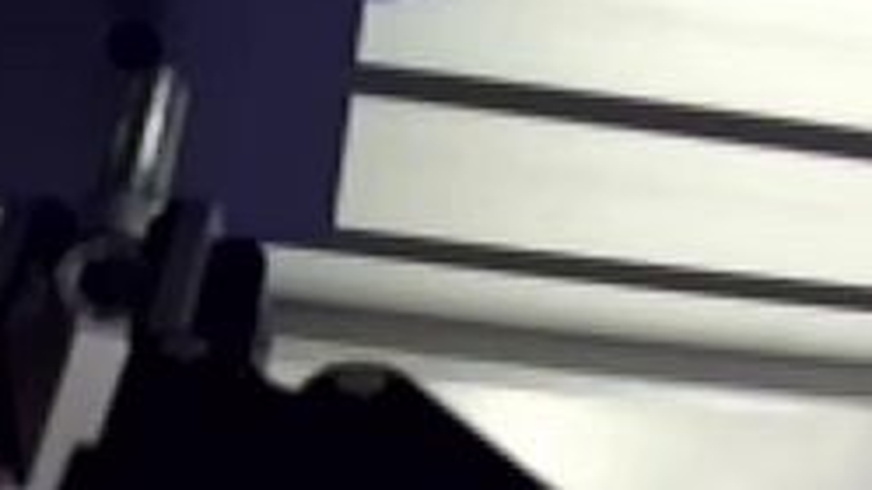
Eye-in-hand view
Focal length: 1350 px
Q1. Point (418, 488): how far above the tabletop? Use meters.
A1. 0.177

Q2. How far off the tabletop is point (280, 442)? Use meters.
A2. 0.166

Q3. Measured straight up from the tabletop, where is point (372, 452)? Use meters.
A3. 0.172

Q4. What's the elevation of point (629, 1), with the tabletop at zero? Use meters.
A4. 0.000

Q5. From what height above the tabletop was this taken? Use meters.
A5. 0.250

